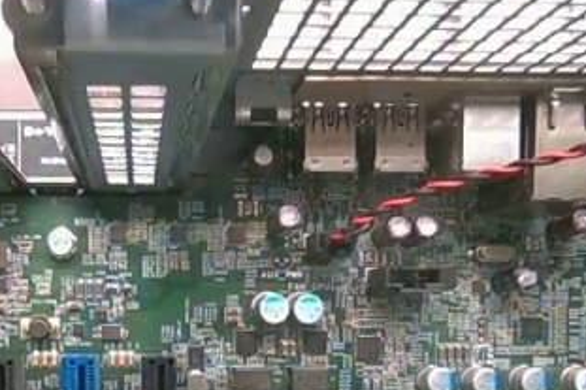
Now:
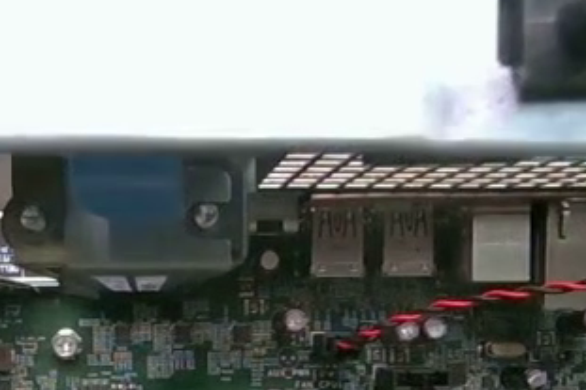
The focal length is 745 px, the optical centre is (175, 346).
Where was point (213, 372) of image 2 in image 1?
[208, 272]
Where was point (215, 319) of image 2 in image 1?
[210, 220]
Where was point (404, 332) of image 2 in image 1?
[396, 229]
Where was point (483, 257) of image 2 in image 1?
[473, 145]
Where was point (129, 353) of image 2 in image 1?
[123, 252]
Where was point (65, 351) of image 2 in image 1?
[59, 249]
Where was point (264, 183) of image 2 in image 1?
[259, 57]
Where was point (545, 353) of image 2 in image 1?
[535, 259]
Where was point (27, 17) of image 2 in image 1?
out of view
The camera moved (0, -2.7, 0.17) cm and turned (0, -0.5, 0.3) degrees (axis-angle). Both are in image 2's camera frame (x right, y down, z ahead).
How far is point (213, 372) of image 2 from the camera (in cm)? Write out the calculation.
Match in image 1: (208, 272)
Lens distortion: small
Corrected for the turn = (208, 272) rotated by (0, 0.5, -0.3) degrees = (214, 272)
Disparity in y = 272 - 372 = -100 px
Pixels from centre = 272 - 346 = -74 px
Depth = (focal length · move down - pixels from centre · move ahead) / disparity = (745 · (-2.7) - (-74) · 0.17) / (-100) = (-2011.5 - (-12.58)) / (-100) = -1998.92 / (-100) = 20.0 cm
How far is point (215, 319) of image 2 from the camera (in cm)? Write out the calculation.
Match in image 1: (210, 220)
Lens distortion: small
Corrected for the turn = (210, 220) rotated by (0, 0.5, -0.3) degrees = (216, 220)
Disparity in y = 220 - 319 = -99 px
Pixels from centre = 220 - 346 = -126 px
Depth = (focal length · move down - pixels from centre · move ahead) / disparity = (745 · (-2.7) - (-126) · 0.17) / (-99) = (-2011.5 - (-21.42)) / (-99) = -1990.08 / (-99) = 20.1 cm
